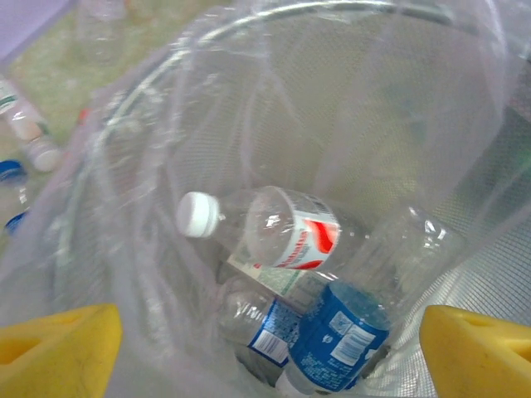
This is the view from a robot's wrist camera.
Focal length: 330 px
Physically, between the white-capped bottle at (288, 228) and the cap at (197, 211), the wider object is the white-capped bottle.
With the cap at (197, 211) as the reference, the white-capped bottle lies to the right in the picture.
In the camera's frame, moving the red-and-white label at (316, 227) to where the cap at (197, 211) is takes 0.086 meters to the left, 0.014 meters up and 0.032 meters back.
